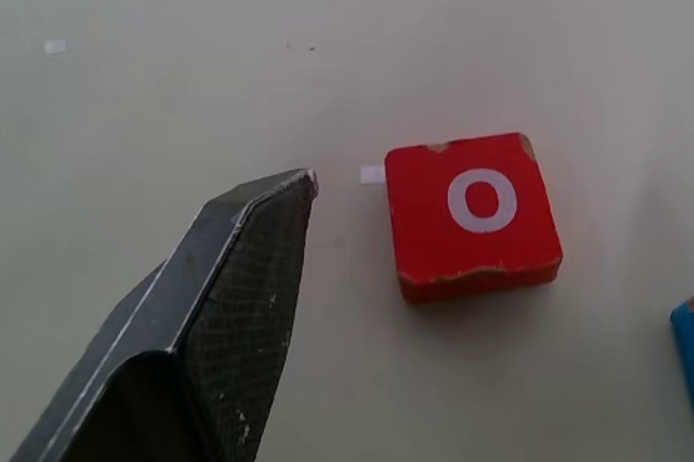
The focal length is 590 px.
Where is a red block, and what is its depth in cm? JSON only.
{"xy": [469, 206], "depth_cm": 11.1}
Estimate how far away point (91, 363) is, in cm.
5.6
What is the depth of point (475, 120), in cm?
13.6
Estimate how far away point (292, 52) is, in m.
0.150
